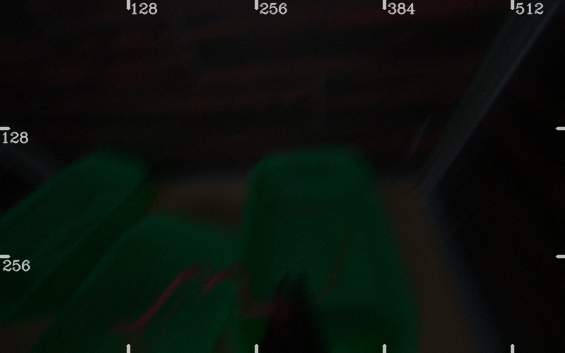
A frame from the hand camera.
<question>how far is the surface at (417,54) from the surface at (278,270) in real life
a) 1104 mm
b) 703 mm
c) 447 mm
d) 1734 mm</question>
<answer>c)</answer>
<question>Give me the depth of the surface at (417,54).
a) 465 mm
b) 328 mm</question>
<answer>b)</answer>
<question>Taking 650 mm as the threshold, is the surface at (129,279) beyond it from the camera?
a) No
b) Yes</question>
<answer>a)</answer>
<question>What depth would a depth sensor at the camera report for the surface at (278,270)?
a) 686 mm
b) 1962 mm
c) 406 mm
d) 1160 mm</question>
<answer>c)</answer>
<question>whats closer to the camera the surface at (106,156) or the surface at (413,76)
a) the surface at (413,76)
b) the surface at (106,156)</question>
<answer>a)</answer>
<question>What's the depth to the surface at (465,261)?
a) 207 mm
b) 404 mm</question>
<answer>b)</answer>
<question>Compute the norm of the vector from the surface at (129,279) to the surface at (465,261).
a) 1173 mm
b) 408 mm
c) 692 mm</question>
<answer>c)</answer>
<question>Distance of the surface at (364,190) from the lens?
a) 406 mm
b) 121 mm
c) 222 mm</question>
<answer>a)</answer>
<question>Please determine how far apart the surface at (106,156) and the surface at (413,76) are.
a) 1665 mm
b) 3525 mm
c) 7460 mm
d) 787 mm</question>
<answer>d)</answer>
